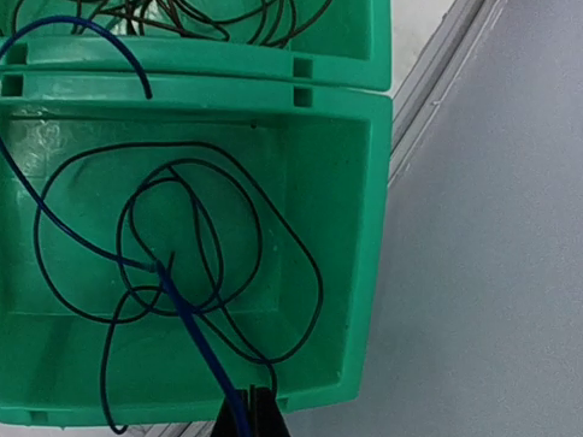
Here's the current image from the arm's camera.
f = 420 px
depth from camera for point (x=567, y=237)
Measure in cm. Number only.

15.8

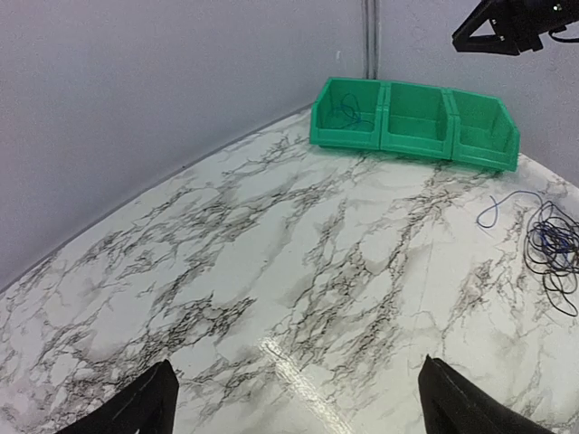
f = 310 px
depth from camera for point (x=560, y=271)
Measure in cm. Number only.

30.7

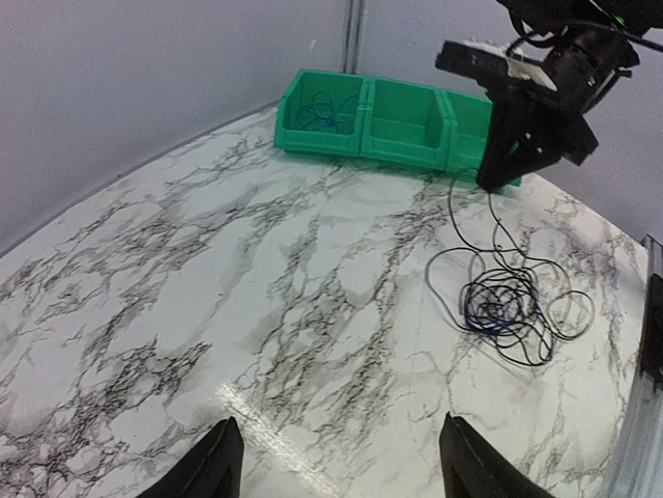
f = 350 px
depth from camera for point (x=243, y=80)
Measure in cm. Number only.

55.9

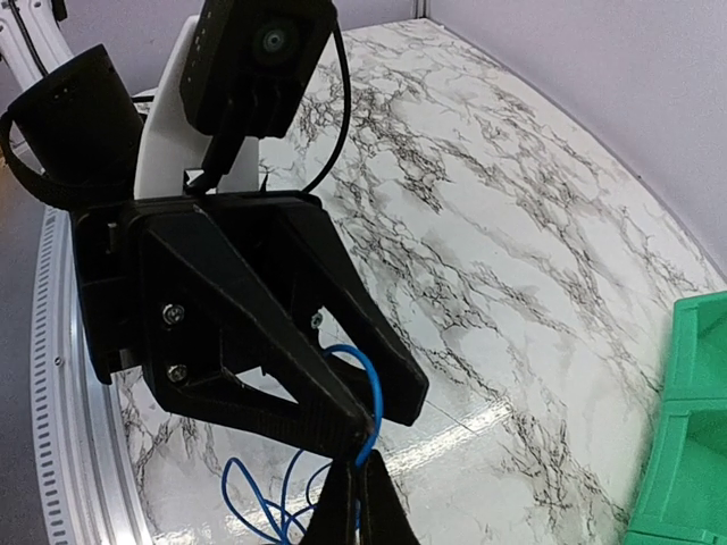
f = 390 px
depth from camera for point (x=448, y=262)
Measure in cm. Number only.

39.2

